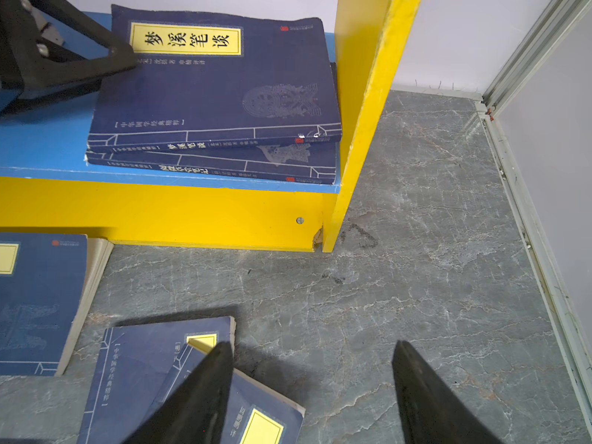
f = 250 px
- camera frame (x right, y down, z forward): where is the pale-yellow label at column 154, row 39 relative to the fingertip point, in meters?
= (-0.134, -0.191, 0.116)
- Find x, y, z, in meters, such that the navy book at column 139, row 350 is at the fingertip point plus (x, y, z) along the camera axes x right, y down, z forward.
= (-0.174, 0.077, 0.157)
